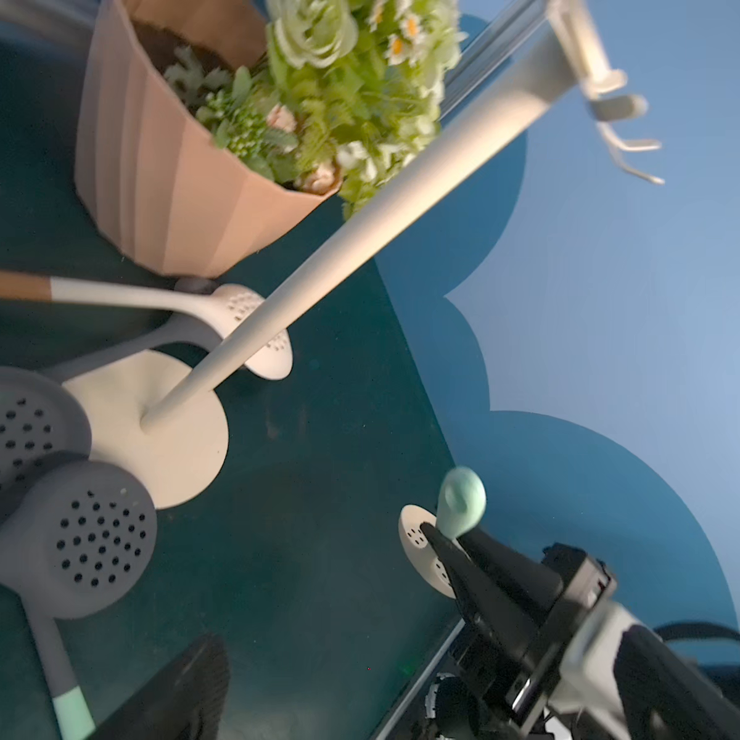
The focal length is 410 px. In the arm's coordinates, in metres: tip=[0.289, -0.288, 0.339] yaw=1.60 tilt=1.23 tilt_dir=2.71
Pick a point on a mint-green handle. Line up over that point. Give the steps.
Mint-green handle: at (460, 494)
Going straight down, the gripper lands at: (32, 653)
Offset right in the image ≈ 0.104 m
Offset up in the image ≈ 0.070 m
Image right, in the arm's axes = (cos(yaw), sin(yaw)) = (cos(1.60), sin(1.60)) = (-0.029, 1.000)
Image up, in the arm's axes = (-sin(yaw), cos(yaw)) = (-1.000, -0.029)
Move = offset right × image right + offset up × image up = 0.104 × (-0.029, 1.000) + 0.070 × (-1.000, -0.029) = (-0.073, 0.102) m
Goal = tip + move = (0.289, -0.288) + (-0.073, 0.102) = (0.216, -0.186) m
Length of the move = √((-0.073)² + 0.102²) = 0.125 m
Lined up to begin with (within 0.02 m)? 0.125 ≥ 0.02, so no
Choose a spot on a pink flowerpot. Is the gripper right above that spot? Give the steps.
Pink flowerpot: at (185, 209)
Going straight down, the gripper lands at: (32, 653)
Offset right in the image ≈ -0.036 m (measured in the arm's xy plane; from this camera angle, the point appears right of the landing spot)
Offset up in the image ≈ 0.289 m
Image right, in the arm's axes = (cos(yaw), sin(yaw)) = (cos(1.60), sin(1.60)) = (-0.029, 1.000)
Image up, in the arm's axes = (-sin(yaw), cos(yaw)) = (-1.000, -0.029)
Move = offset right × image right + offset up × image up = -0.036 × (-0.029, 1.000) + 0.289 × (-1.000, -0.029) = (-0.288, -0.044) m
Goal = tip + move = (0.289, -0.288) + (-0.288, -0.044) = (0.001, -0.332) m
Length of the move = √((-0.288)² + (-0.044)²) = 0.291 m
Lined up (within 0.02 m)? 0.291 ≥ 0.02, so no
